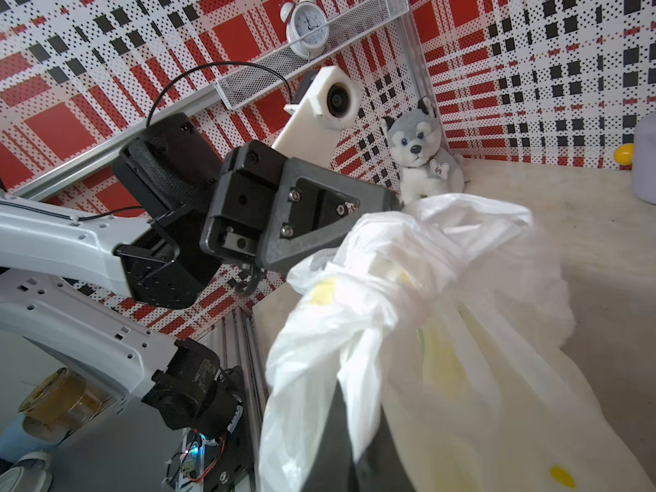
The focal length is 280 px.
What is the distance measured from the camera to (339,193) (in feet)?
0.549

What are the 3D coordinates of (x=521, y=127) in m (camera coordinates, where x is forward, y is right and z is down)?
(0.600, 0.454, -0.259)

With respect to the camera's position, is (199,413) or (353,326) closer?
(353,326)

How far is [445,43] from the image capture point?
2.103 feet

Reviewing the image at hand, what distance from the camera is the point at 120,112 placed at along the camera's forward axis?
22.37 inches

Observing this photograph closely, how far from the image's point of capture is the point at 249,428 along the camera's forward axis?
43.7 cm

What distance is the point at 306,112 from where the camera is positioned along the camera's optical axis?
0.661ft

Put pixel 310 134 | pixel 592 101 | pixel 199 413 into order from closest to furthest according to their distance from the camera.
pixel 310 134
pixel 199 413
pixel 592 101

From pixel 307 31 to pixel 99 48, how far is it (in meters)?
0.376

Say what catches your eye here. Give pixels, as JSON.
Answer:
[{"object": "knot", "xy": [403, 297]}]

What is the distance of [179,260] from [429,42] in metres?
0.759

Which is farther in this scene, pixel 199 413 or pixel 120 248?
pixel 199 413

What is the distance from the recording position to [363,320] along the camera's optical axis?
3.14 inches

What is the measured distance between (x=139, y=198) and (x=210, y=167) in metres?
0.061

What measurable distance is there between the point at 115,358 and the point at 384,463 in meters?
0.415

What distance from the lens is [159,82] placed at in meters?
0.574

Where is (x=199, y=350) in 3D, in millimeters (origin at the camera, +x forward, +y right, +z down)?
(422, -184, 142)

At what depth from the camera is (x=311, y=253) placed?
0.516 ft
